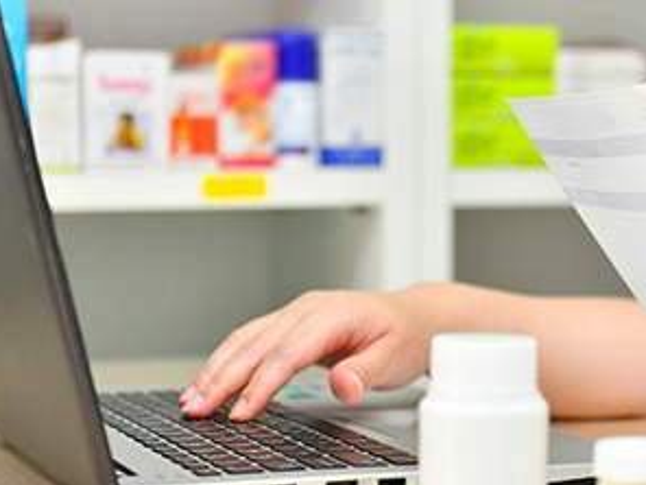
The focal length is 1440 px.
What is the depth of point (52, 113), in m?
1.773
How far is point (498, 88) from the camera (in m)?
1.982
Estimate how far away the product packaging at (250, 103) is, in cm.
184.6
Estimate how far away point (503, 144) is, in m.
2.002
